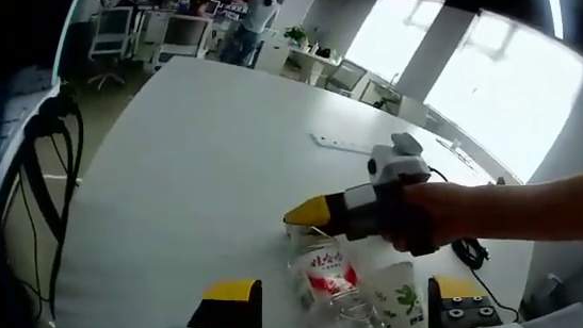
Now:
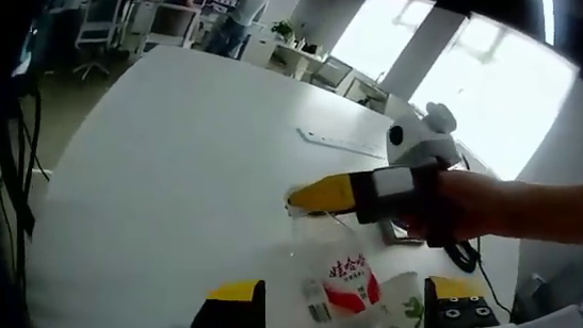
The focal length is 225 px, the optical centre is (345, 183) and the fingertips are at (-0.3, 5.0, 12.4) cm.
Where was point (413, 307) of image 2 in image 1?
[405, 294]
